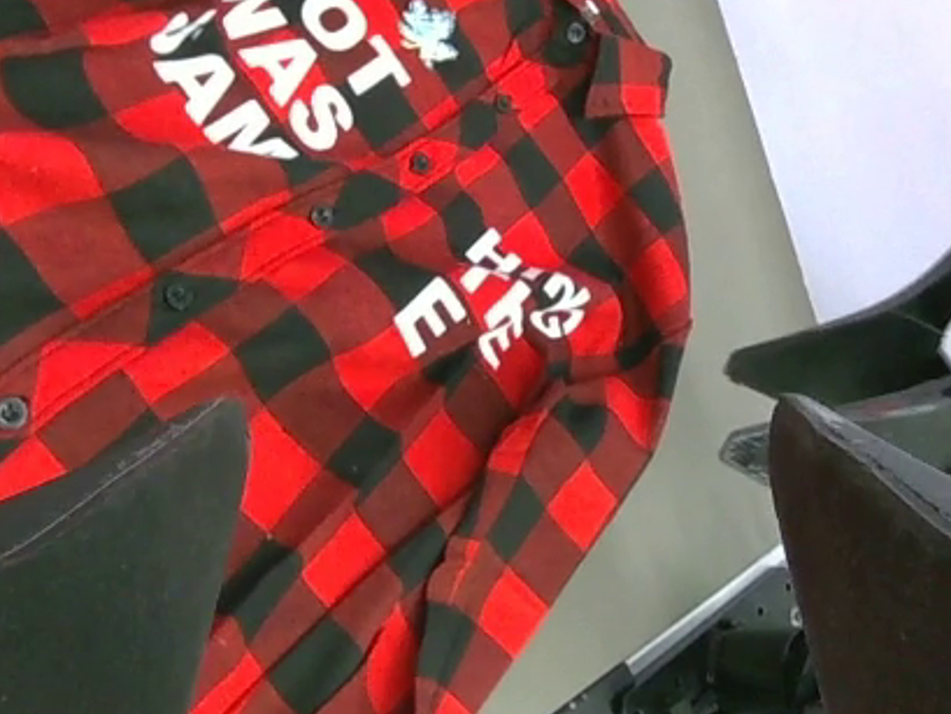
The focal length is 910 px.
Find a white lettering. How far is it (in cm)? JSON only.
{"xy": [433, 301], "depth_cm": 46.0}
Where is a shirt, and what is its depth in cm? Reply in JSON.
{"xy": [170, 89], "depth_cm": 41.8}
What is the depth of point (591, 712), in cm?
51.0
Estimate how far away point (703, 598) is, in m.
0.60
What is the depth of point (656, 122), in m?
0.64
